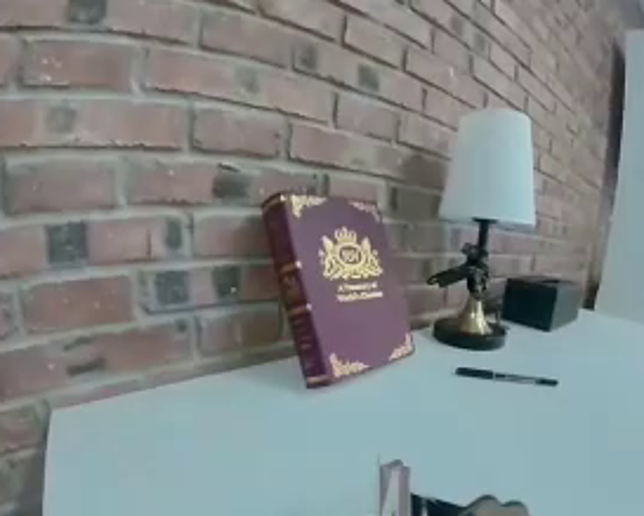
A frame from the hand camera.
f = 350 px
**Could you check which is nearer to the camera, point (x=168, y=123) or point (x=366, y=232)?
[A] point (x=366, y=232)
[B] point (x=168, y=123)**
B

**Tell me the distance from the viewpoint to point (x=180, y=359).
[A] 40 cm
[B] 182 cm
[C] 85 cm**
A

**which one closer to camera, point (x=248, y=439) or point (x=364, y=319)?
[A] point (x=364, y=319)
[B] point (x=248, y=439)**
B

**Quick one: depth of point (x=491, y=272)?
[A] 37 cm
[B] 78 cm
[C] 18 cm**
B

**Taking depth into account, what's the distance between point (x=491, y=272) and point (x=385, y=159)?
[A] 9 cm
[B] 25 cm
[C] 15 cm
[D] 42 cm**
D

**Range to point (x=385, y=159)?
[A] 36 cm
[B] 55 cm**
B

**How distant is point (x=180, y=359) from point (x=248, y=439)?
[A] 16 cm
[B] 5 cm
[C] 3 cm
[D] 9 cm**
A

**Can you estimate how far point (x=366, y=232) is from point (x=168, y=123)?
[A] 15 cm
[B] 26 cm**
B

